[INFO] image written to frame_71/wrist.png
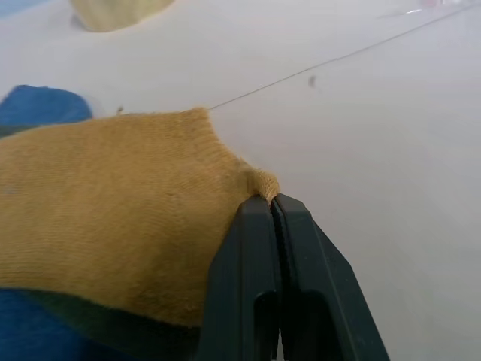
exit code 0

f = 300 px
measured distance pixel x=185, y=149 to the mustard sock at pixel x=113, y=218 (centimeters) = 3.8
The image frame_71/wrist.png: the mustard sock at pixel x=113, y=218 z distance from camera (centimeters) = 10.2
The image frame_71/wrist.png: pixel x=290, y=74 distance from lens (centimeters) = 18.4
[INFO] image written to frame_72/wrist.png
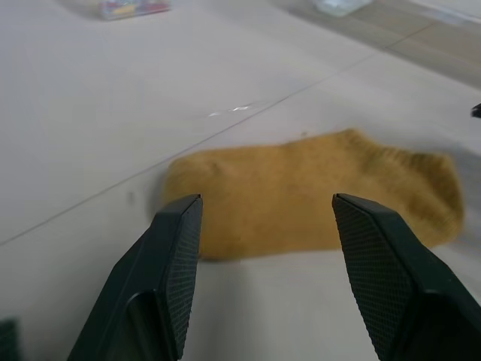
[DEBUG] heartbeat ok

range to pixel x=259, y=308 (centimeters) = 12.3
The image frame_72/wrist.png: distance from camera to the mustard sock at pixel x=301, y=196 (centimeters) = 17.0
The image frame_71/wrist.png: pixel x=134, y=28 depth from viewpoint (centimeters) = 29.3
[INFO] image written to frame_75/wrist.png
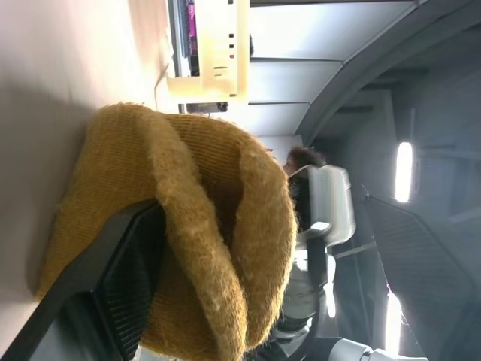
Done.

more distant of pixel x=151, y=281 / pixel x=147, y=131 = pixel x=147, y=131
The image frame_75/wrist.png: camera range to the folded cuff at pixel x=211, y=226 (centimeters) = 8.2
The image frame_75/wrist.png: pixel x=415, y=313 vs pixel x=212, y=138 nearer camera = pixel x=415, y=313
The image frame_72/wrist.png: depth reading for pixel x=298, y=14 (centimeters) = 42.1
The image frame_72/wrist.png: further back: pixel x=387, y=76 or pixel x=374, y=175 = pixel x=387, y=76
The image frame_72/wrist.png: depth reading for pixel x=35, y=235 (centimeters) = 13.5
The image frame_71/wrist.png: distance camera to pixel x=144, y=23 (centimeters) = 29.1
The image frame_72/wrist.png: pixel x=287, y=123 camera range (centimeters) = 22.4
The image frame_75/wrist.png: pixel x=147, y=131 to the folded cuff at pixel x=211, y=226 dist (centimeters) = 4.4
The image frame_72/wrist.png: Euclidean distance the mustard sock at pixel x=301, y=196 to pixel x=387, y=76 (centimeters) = 22.3
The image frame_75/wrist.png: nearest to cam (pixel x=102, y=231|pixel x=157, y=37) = pixel x=102, y=231
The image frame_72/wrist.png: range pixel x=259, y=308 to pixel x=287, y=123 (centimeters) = 14.3
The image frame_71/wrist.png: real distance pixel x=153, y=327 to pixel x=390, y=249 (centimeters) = 7.9
